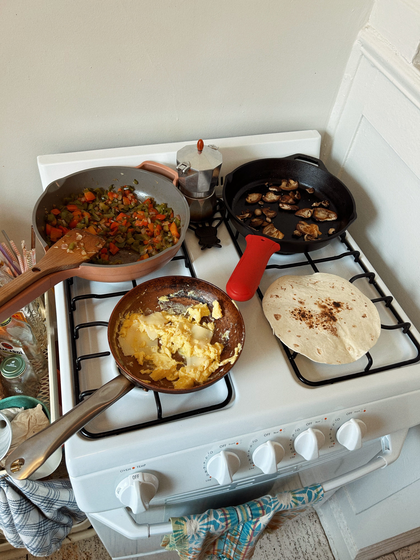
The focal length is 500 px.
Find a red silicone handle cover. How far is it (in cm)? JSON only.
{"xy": [250, 267], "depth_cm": 74.9}
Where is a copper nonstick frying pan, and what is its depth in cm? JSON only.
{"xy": [131, 370], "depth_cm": 67.9}
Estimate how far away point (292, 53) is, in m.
0.880
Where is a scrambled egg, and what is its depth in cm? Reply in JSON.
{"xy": [173, 342], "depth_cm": 70.5}
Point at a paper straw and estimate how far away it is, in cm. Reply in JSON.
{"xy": [17, 255], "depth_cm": 91.6}
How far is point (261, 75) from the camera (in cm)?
89.3
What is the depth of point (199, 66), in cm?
84.6
